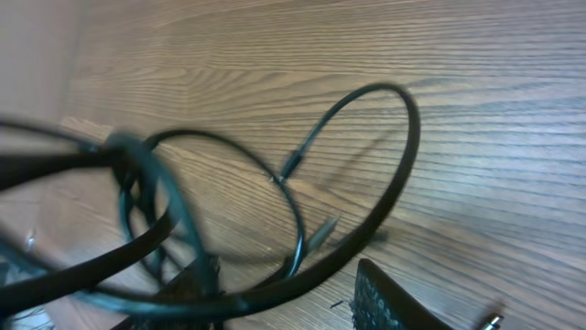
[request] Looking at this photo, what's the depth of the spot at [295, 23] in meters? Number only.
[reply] 0.359
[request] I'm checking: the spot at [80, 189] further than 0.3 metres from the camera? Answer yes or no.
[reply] Yes
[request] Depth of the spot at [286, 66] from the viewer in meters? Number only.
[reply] 0.357
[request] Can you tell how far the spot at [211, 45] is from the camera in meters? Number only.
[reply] 0.443
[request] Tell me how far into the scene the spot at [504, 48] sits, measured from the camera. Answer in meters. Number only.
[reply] 0.236
